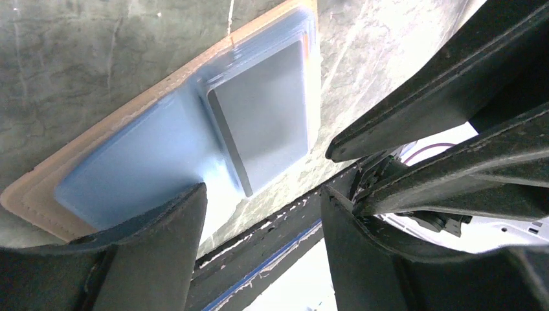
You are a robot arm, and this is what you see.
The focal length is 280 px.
> I'm trying to tell which is farther from the camera, the spot at pixel (307,278) or the spot at pixel (520,51).
The spot at pixel (307,278)
> Determine the distance from the grey card located at (259,123) to the spot at pixel (376,289). (in m) No need to be exact.
0.10 m
> Could you work out the distance between the spot at pixel (71,24) and the spot at pixel (520,51), in m? No need to be exact.
0.14 m
> Let me know the depth of the spot at pixel (278,110). (in m) No need to be exact.
0.15 m
> Need the farther of the grey card located at (259,123) and the spot at pixel (71,24) from the camera.
The grey card located at (259,123)
> how much deeper in the frame is the spot at pixel (389,50) than the spot at pixel (376,289)
(in m) No need to be exact.
0.21 m
> Roughly how far is the spot at pixel (278,110) from the spot at pixel (389,50) in the actual scene, in m? No need to be exact.
0.19 m
> How far off is the spot at pixel (498,39) from whoever took this picture, in m? No need to be exact.
0.08 m
